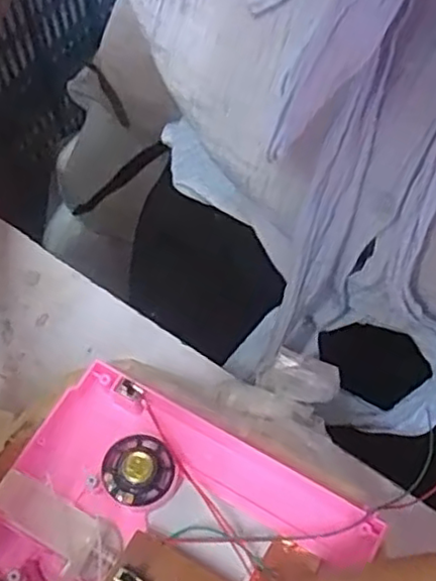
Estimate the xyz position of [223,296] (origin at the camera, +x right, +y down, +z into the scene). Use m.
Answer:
(0.003, 0.006, 0.445)

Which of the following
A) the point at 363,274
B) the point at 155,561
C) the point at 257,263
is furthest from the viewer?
the point at 257,263

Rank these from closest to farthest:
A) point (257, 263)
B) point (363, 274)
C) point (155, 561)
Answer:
point (155, 561), point (363, 274), point (257, 263)

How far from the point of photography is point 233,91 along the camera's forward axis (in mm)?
274

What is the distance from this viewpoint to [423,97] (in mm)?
231

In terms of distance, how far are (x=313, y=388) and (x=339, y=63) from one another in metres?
0.123

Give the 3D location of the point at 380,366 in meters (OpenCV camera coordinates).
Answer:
(0.088, 0.043, 0.359)

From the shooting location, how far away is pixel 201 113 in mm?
295

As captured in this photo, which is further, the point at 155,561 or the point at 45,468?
the point at 45,468

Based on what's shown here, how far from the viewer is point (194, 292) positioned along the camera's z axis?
1.492ft

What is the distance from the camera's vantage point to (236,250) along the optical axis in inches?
17.82

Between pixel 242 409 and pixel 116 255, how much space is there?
0.596 metres

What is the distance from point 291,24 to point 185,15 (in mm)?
50

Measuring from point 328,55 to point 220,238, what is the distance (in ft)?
0.839

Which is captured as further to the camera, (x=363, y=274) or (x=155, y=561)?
(x=363, y=274)

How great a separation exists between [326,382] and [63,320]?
13.9 cm

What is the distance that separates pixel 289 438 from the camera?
266 millimetres

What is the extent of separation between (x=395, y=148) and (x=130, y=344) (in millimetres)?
151

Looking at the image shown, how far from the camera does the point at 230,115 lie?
281 mm

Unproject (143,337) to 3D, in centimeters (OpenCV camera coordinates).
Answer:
(-3.7, 2.4, 32.5)

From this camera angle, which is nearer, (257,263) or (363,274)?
(363,274)

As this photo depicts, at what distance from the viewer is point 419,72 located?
229 millimetres

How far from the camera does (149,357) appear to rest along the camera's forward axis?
320 mm
